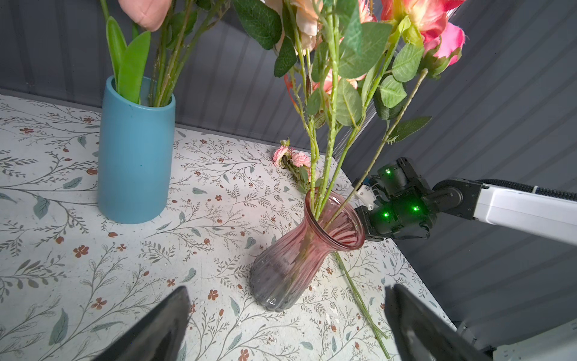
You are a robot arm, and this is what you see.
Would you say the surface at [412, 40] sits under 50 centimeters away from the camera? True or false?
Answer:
True
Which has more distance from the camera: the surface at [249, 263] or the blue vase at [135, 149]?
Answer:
The surface at [249, 263]
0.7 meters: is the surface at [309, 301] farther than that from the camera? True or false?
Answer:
False
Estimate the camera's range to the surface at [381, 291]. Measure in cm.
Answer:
About 53.9 centimeters
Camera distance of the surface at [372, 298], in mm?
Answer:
About 507 millimeters
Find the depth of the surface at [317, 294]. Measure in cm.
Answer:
About 43.8 centimeters
